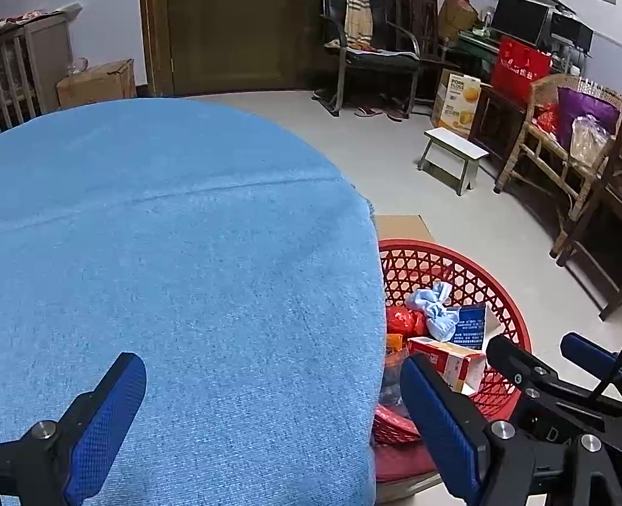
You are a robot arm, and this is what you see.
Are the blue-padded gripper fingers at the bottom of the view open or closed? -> Open, spread wide apart
Tell me the distance from the viewpoint to the bench near (457,144). Roughly is fine. Reply in plain English. -> The camera sees the bench near (457,144) at a depth of 157 cm.
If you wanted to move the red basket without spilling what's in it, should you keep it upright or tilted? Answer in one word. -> Upright
Distance from the spot at (63,146) to the bench near (457,144)? Roughly is fine. Reply in plain English. -> The bench near (457,144) and the spot at (63,146) sit about 164 cm from each other.
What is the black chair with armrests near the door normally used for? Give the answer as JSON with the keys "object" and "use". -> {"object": "black chair", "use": "sitting"}
If I'm looking through this camera, how far away is the spot at (288,79)? Roughly is fine. Reply in plain English. -> In camera coordinates, the spot at (288,79) has a depth of 254 cm.
